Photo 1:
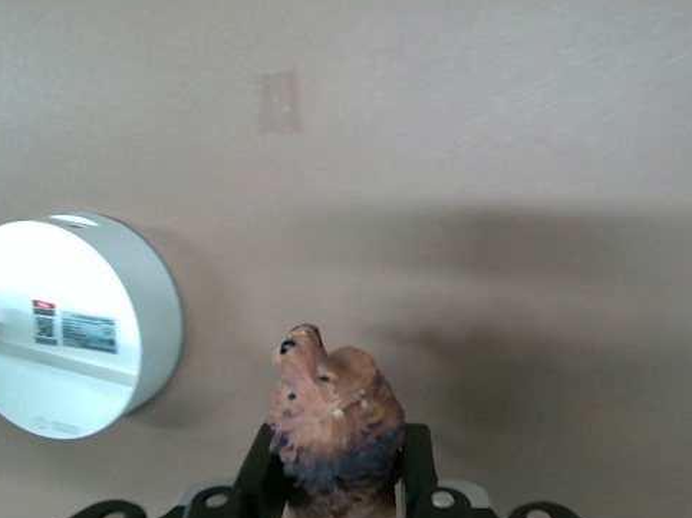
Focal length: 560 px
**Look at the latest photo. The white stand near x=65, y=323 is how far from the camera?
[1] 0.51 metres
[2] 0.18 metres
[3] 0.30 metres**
3

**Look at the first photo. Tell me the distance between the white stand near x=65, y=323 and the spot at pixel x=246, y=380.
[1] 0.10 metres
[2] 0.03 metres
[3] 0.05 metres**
1

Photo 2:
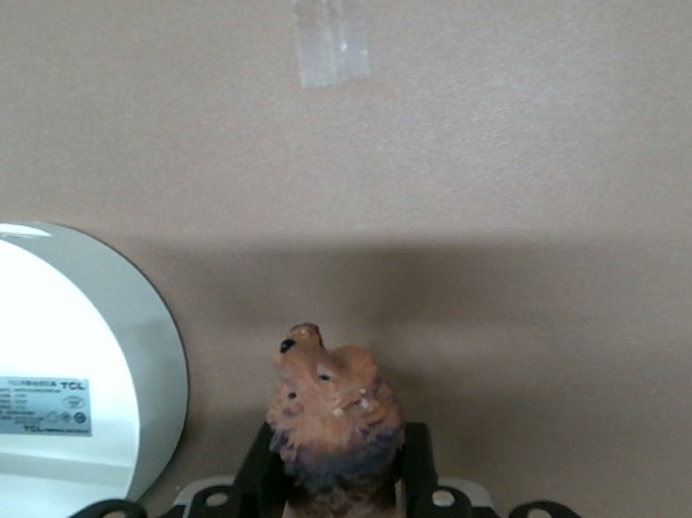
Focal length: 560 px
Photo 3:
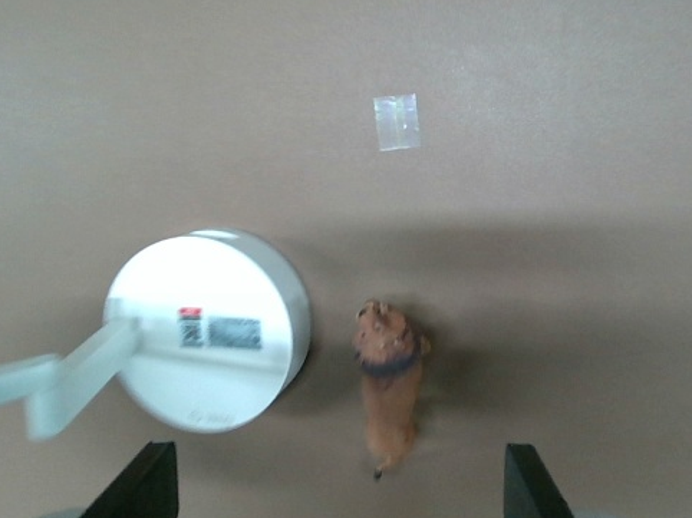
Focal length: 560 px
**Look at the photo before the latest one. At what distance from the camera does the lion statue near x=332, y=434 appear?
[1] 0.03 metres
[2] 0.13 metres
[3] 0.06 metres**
2

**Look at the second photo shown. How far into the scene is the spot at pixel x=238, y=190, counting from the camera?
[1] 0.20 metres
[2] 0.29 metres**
1

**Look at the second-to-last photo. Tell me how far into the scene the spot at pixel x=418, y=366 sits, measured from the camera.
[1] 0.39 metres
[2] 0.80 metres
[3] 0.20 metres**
3

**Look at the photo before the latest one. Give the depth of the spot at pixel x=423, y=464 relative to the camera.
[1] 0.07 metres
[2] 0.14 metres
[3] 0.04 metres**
2

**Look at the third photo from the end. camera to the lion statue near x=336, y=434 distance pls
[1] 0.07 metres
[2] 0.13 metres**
2

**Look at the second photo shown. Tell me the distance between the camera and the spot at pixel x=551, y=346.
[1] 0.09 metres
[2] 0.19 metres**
2

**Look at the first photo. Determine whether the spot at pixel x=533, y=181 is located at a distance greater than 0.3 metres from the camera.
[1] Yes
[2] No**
2

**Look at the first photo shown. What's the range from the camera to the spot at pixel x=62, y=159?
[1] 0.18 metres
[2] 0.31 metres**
2

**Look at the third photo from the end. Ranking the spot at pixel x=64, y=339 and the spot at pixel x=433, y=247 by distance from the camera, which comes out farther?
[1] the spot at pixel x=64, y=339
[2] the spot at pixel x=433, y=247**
1

